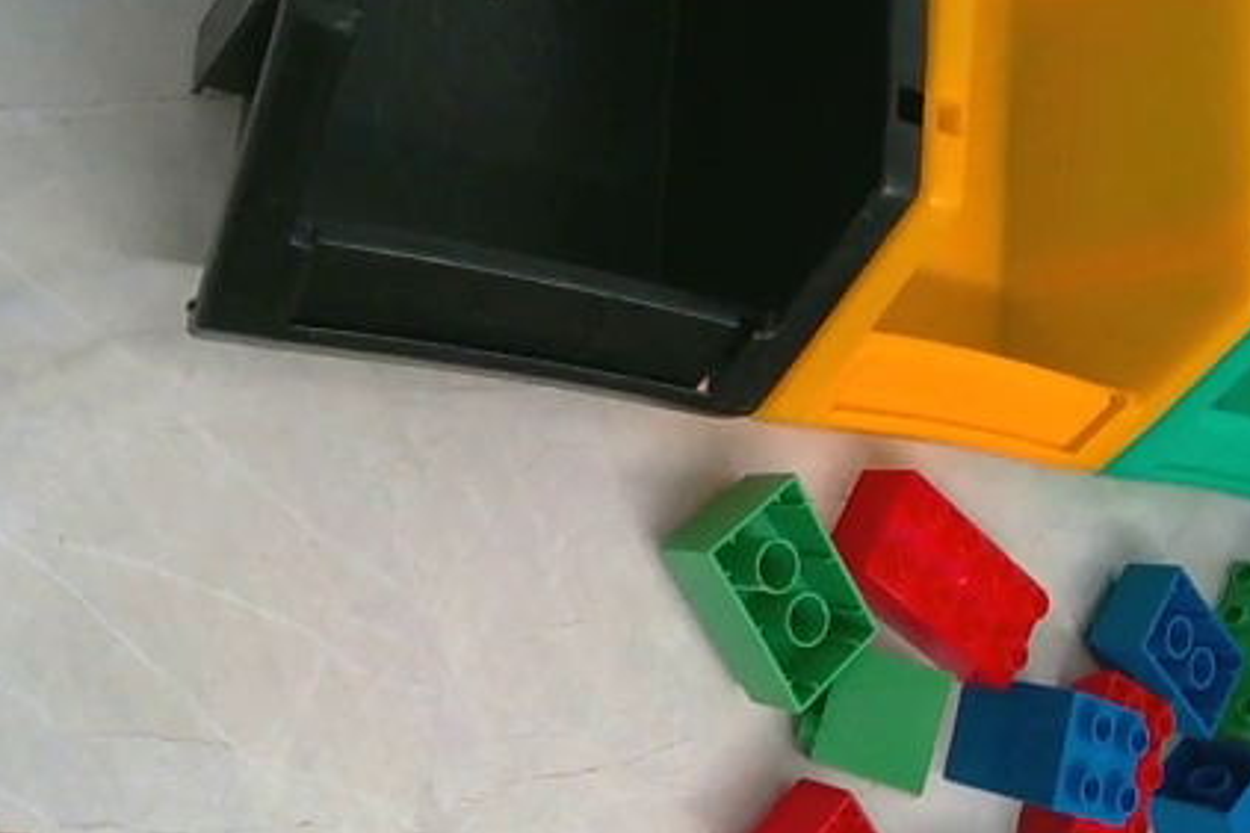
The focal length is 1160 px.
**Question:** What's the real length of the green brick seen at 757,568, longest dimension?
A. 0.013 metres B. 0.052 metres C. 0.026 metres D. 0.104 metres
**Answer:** B.

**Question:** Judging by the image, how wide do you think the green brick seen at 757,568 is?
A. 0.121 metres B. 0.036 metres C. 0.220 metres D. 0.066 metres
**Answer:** B.

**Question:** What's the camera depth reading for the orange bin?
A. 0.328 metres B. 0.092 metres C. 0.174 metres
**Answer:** A.

